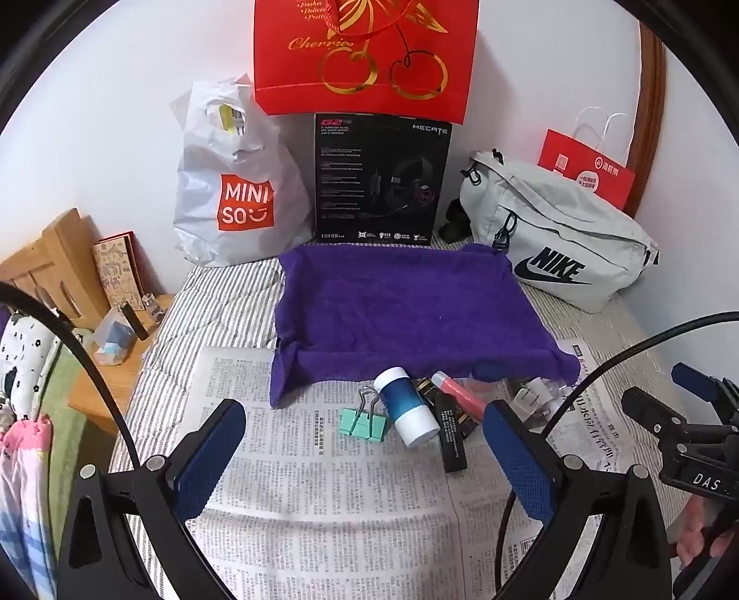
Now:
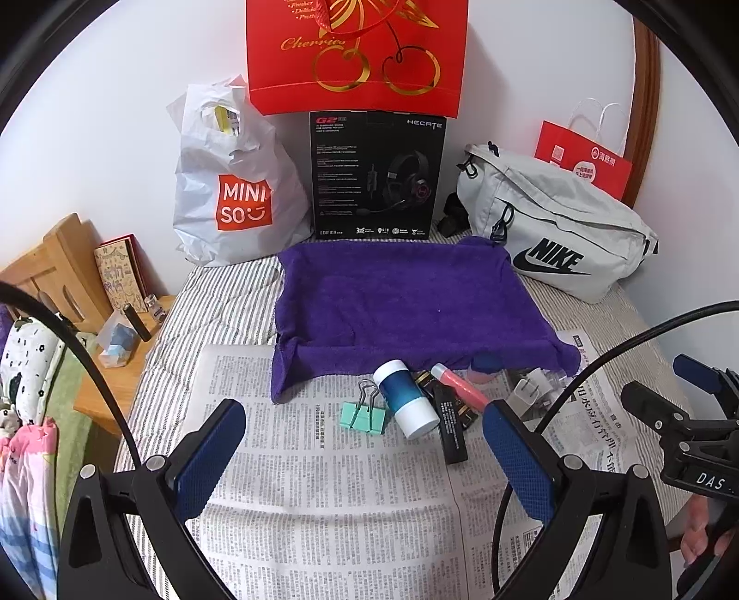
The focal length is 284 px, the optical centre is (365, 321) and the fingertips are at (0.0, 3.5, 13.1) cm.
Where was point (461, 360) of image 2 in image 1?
[462, 368]
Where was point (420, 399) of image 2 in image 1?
[421, 407]
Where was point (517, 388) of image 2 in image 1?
[518, 397]
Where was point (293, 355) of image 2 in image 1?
[293, 360]
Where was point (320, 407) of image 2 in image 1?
[319, 413]
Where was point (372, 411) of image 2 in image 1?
[372, 418]
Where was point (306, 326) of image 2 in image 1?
[307, 330]
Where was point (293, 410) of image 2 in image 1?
[292, 415]
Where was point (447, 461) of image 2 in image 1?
[446, 469]
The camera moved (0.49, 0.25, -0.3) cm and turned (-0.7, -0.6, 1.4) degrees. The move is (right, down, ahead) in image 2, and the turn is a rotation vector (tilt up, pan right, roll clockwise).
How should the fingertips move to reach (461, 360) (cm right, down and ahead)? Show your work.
Same point in image 1: (462, 368)
Lens distortion: small
Corrected for the turn = (462, 368) rotated by (0.7, 0.6, -1.4) degrees = (466, 362)
Parallax in x = 466 − 461 = 5 px, too small to triangulate
Estimated depth ≈ 29.7 cm
Right of the camera ≈ 10.6 cm
Down from the camera ≈ 4.3 cm
From the fingertips = (right, down, depth) − fingertips = (10.6, 4.3, 29.7) − (0.0, 3.5, 13.1) = (10.6, 0.8, 16.6) cm
If I closed now, would that point be between the fingertips? no
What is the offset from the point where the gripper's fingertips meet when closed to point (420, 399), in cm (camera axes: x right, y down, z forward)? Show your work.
Same point in image 1: (421, 407)
Lens distortion: small
Corrected for the turn = (421, 407) rotated by (0.7, 0.6, -1.4) degrees = (426, 402)
Parallax in x = 426 − 420 = 6 px, too small to triangulate
Estimated depth ≈ 24.9 cm
Right of the camera ≈ 5.1 cm
Down from the camera ≈ 7.2 cm
From the fingertips = (right, down, depth) − fingertips = (5.1, 7.2, 24.9) − (0.0, 3.5, 13.1) = (5.1, 3.7, 11.8) cm
If I closed now, would that point be between the fingertips? no
